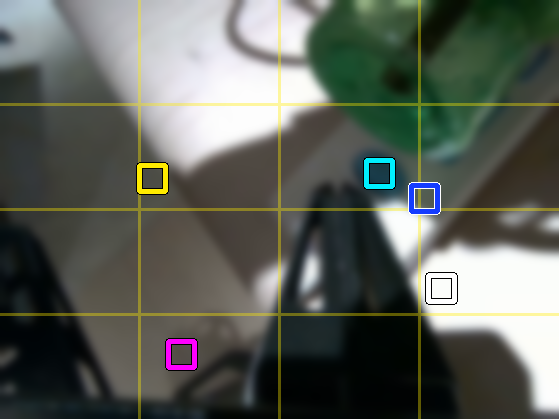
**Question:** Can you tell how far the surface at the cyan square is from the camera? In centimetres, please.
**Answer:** Its depth is about 12.7 centimetres.

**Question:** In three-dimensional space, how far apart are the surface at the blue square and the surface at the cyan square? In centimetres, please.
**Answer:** Close to 1.7 centimetres.

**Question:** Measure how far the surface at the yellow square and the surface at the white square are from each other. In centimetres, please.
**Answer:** The distance is about 107.9 centimetres.

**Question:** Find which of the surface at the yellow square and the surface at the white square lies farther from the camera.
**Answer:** The surface at the yellow square, it's more distant.

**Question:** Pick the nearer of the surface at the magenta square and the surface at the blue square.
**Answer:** It looks like the surface at the blue square is nearer.

